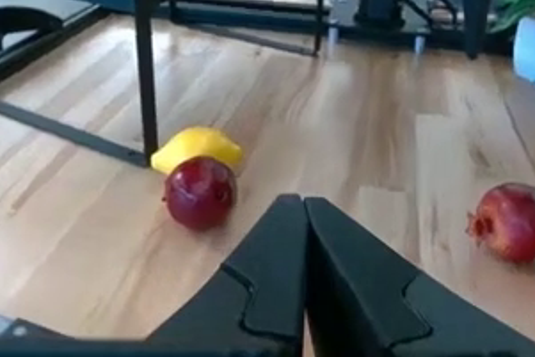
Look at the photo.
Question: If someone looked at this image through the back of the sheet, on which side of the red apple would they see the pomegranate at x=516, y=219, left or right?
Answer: left

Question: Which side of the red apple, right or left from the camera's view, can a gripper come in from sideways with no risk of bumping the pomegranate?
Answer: left

